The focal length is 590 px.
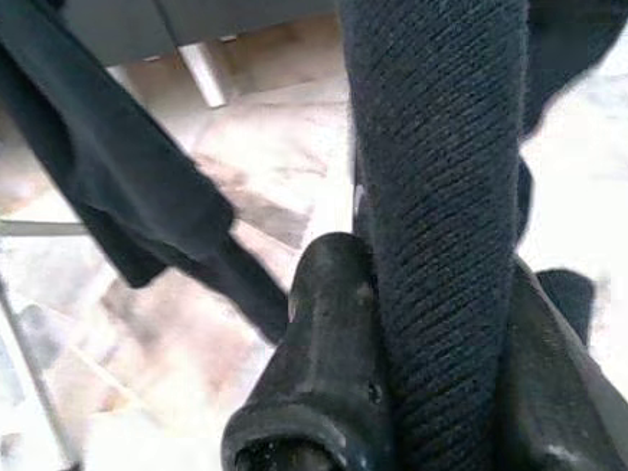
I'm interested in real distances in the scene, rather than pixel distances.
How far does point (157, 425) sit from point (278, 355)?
868mm

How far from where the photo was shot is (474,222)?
59 mm

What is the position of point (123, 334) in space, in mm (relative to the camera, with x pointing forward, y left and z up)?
(974, 320, -166)

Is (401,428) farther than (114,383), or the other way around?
(114,383)

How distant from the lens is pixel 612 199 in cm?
88.7

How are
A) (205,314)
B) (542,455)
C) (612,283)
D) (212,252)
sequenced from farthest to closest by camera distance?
(205,314) > (612,283) > (212,252) > (542,455)

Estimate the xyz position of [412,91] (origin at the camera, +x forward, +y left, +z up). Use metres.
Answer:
(0.060, -0.010, 0.015)

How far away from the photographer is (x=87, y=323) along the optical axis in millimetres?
1010

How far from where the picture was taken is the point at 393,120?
61 millimetres

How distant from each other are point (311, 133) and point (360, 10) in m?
1.101

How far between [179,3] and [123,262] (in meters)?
0.495

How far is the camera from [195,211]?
14.68 inches

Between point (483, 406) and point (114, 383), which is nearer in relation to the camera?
point (483, 406)

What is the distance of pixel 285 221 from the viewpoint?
1.030m

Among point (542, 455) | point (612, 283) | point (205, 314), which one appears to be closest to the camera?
point (542, 455)

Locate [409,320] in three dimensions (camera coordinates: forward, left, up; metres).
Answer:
(0.061, -0.010, -0.009)

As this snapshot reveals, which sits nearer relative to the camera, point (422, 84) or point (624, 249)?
point (422, 84)

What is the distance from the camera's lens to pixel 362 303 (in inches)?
2.65

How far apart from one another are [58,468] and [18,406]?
0.185m

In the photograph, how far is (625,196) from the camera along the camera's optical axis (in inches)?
34.82

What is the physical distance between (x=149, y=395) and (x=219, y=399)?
12.0cm

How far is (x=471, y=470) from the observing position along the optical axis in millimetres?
59

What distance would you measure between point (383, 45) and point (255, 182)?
41.58 inches
